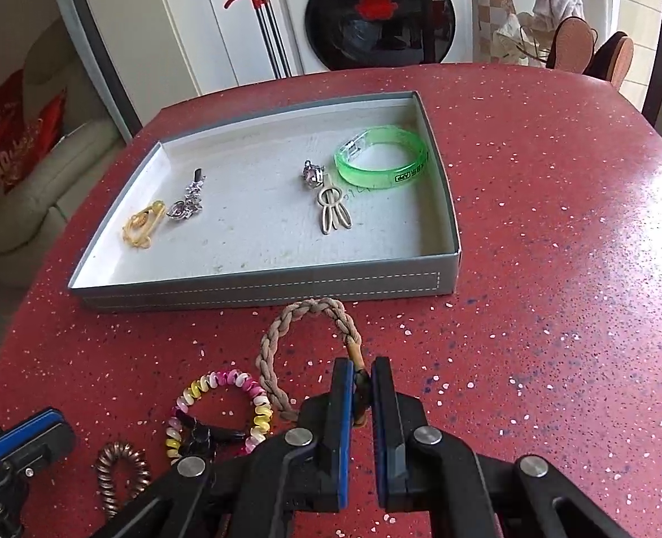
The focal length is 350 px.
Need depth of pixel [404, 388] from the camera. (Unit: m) 0.167
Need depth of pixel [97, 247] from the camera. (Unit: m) 0.261
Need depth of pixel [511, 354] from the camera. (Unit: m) 0.164
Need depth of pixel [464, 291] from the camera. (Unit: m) 0.194
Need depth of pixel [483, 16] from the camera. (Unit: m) 0.880
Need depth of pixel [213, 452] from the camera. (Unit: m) 0.157
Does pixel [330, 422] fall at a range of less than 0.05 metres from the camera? no
